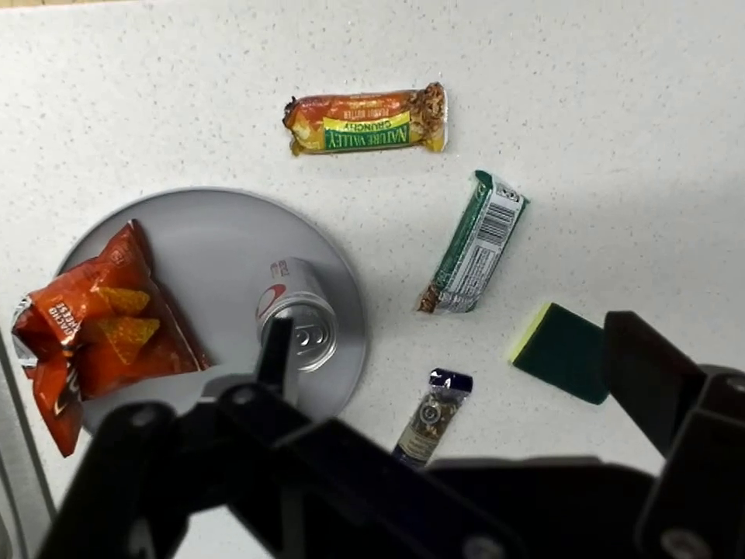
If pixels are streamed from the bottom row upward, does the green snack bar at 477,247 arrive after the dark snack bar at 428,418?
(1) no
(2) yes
(2) yes

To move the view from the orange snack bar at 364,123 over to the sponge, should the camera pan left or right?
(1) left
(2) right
(2) right

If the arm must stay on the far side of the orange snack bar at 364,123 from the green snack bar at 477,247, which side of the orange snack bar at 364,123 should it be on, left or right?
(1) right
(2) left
(2) left

